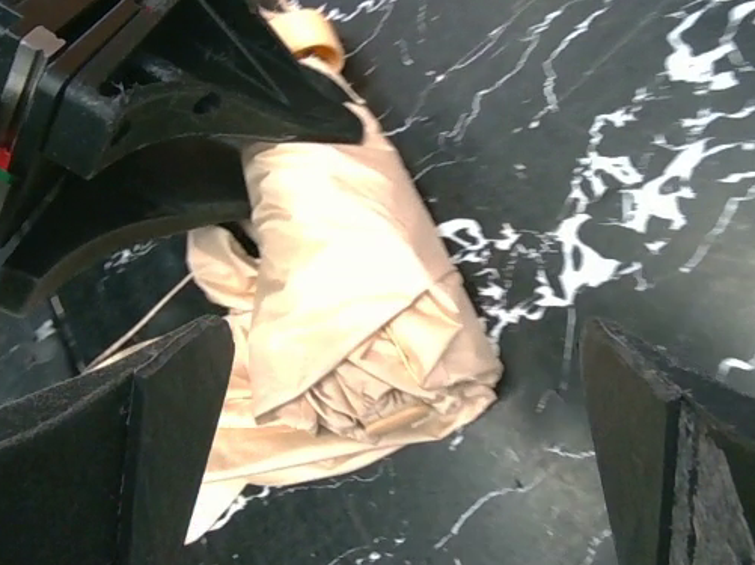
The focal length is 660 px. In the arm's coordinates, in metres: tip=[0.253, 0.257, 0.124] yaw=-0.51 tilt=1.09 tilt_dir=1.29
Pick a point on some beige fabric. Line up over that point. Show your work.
Beige fabric: pixel (366, 371)
Where the gripper would land: (532, 344)
Offset right in the picture: about -0.037 m
Offset up in the picture: about -0.009 m
Picture right, in the arm's axes = (cos(yaw), sin(yaw)) = (cos(-0.51), sin(-0.51)) = (0.873, -0.488)
Picture up, in the arm's axes = (-sin(yaw), cos(yaw)) = (0.488, 0.873)
Move = offset right * picture right + offset up * picture up = -0.037 * (0.873, -0.488) + (-0.009) * (0.488, 0.873) = (-0.037, 0.010) m
New position = tip + move = (0.253, 0.257) + (-0.037, 0.010) = (0.216, 0.267) m
Length of the move = sqrt((-0.037)^2 + 0.010^2) = 0.038 m
Lined up already (within 0.02 m)? 0.038 >= 0.02, so no
